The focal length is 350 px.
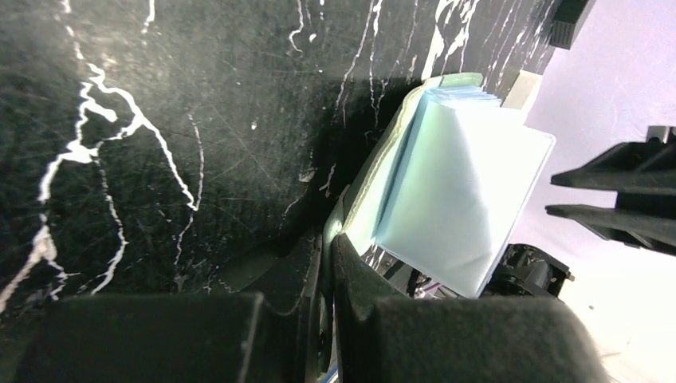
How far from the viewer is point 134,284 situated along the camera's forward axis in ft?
0.276

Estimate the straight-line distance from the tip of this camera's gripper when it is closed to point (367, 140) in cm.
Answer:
4.6

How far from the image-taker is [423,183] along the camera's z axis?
17.5cm

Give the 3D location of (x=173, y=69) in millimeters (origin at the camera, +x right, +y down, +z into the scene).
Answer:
(-31, -25, 68)

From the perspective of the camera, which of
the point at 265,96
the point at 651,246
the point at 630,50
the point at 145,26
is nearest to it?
the point at 145,26

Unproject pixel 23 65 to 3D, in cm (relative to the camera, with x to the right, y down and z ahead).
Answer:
(-4.5, -1.9, 5.0)

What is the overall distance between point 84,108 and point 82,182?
0.014 meters

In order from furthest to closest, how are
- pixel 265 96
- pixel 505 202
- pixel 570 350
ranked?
pixel 505 202 → pixel 265 96 → pixel 570 350

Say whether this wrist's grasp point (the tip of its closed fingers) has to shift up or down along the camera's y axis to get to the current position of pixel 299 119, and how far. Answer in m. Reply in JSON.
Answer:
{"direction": "up", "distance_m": 0.041}

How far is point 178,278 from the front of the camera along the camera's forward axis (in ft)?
0.316

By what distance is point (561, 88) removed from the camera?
0.589 metres

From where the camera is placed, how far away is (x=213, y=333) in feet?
0.103

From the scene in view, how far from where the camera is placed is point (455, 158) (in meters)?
0.166

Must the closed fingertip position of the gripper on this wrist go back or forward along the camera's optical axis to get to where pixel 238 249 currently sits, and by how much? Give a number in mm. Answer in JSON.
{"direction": "back", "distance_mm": 37}

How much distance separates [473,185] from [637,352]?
1.340ft

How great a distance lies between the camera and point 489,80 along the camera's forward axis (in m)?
0.286

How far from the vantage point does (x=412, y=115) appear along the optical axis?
0.165 meters

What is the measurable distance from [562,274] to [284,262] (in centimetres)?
45.1

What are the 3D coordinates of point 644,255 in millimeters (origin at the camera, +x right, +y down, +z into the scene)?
(553, 108, 602)

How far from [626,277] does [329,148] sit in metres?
0.755

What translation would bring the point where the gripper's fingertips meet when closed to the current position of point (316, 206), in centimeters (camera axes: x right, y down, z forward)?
(-0.4, -1.3, -0.6)

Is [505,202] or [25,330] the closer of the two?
[25,330]

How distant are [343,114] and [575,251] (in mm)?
728

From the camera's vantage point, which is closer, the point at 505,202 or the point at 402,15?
the point at 402,15

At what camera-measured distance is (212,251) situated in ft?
0.336

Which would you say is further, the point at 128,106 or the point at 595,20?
the point at 595,20

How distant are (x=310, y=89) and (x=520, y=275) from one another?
0.426 m
